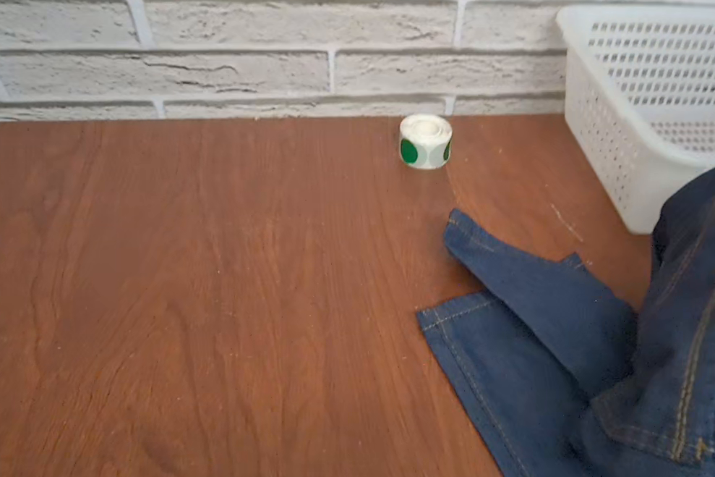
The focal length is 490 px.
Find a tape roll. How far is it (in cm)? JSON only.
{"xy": [424, 132], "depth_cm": 49.7}
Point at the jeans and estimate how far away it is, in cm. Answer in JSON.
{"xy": [713, 427], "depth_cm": 24.5}
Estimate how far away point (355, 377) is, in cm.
35.1
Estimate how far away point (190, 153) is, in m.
0.493
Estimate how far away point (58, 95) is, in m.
0.495
